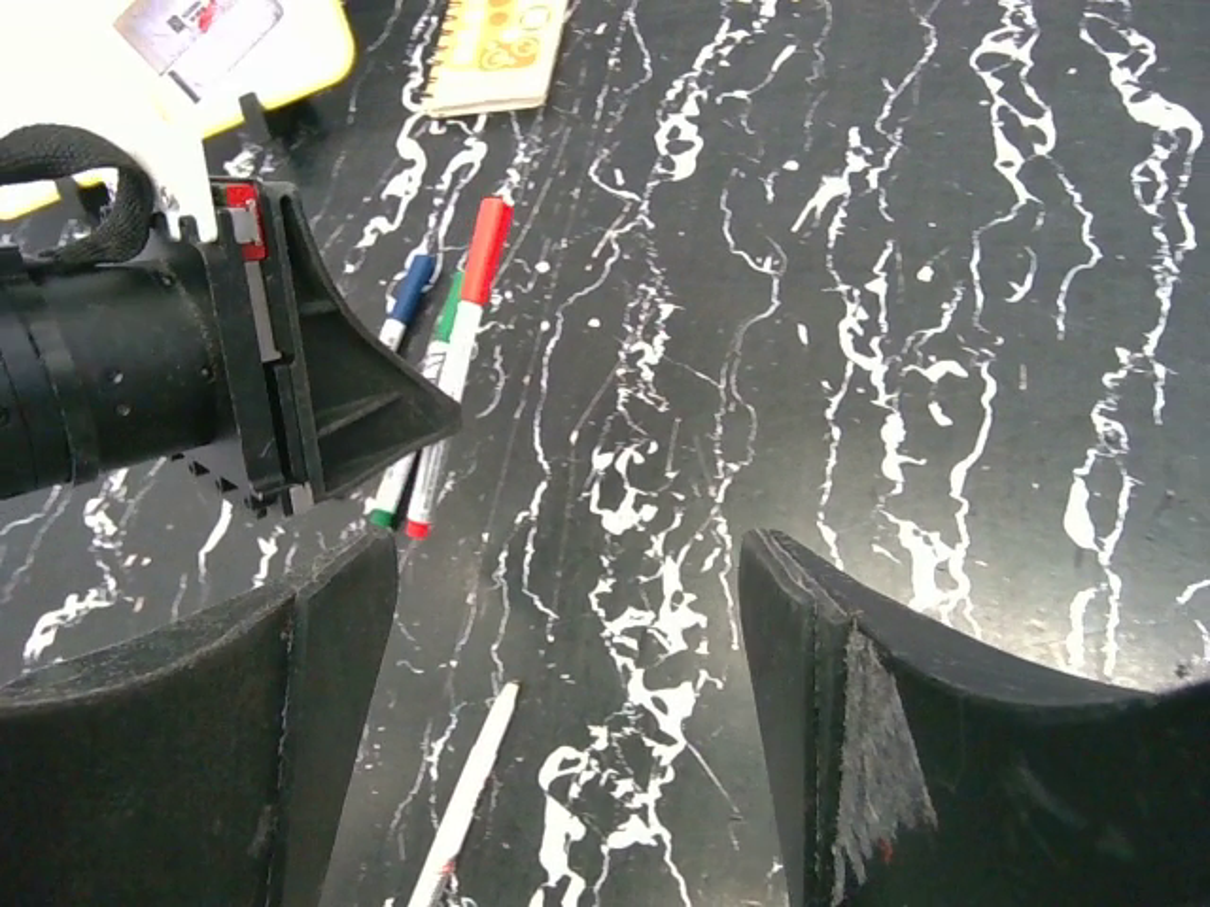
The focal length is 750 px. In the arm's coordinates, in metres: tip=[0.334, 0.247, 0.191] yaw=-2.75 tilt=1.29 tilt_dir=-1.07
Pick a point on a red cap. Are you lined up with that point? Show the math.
Red cap: pixel (494, 222)
Going straight down, the gripper lands at: (721, 653)
Gap right in the image ≈ -0.062 m
Gap up in the image ≈ 0.156 m
Image right, in the arm's axes = (cos(yaw), sin(yaw)) = (cos(-2.75), sin(-2.75)) = (-0.924, -0.382)
Image up, in the arm's axes = (-sin(yaw), cos(yaw)) = (0.382, -0.924)
Move = gap right * image right + gap up * image up = -0.062 * (-0.924, -0.382) + 0.156 * (0.382, -0.924) = (0.117, -0.120) m
Goal = tip + move = (0.334, 0.247) + (0.117, -0.120) = (0.451, 0.127) m
Distance to move = sqrt(0.117^2 + (-0.120)^2) = 0.168 m
Lined up (within 0.02 m)? 0.168 >= 0.02, so no
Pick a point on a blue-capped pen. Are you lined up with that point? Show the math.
Blue-capped pen: pixel (405, 303)
Going straight down, the gripper lands at: (721, 653)
Gap right in the image ≈ -0.156 m
Gap up in the image ≈ 0.189 m
Image right, in the arm's axes = (cos(yaw), sin(yaw)) = (cos(-2.75), sin(-2.75)) = (-0.924, -0.382)
Image up, in the arm's axes = (-sin(yaw), cos(yaw)) = (0.382, -0.924)
Move = gap right * image right + gap up * image up = -0.156 * (-0.924, -0.382) + 0.189 * (0.382, -0.924) = (0.216, -0.115) m
Goal = tip + move = (0.334, 0.247) + (0.216, -0.115) = (0.550, 0.132) m
Distance to move = sqrt(0.216^2 + (-0.115)^2) = 0.245 m
Lined up (within 0.02 m)? 0.245 >= 0.02, so no
